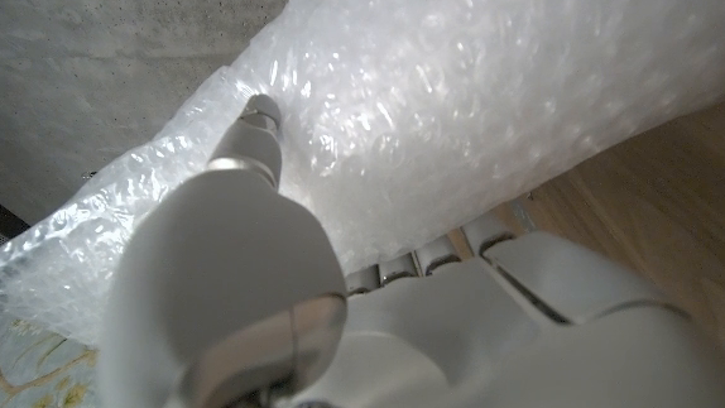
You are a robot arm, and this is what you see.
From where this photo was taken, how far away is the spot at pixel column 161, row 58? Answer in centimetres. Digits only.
79.8

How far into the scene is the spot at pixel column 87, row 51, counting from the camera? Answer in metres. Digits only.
0.776

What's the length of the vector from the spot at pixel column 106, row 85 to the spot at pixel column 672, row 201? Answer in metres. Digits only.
1.197

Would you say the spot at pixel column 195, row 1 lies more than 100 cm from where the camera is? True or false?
false

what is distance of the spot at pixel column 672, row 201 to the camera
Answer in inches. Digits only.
7.0

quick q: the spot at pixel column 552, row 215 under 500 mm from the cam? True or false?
true

